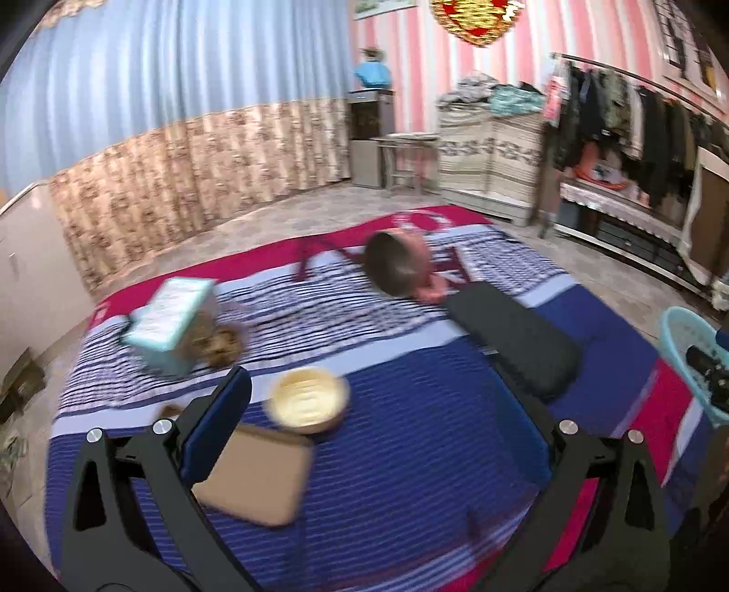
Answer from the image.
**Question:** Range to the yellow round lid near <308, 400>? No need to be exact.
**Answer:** 0.2 m

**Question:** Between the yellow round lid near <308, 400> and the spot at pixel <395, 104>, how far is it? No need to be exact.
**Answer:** 2.9 m

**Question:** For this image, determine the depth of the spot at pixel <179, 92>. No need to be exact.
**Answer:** 1.4 m

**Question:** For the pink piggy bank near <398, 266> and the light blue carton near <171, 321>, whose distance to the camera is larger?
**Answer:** the pink piggy bank

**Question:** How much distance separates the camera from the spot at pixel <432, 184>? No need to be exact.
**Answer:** 2.4 m

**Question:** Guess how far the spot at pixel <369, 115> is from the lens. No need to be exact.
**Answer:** 2.4 m

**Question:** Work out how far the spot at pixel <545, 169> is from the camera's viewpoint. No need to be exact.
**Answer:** 1.6 m

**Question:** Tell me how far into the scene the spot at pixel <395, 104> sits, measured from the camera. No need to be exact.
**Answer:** 2.4 m

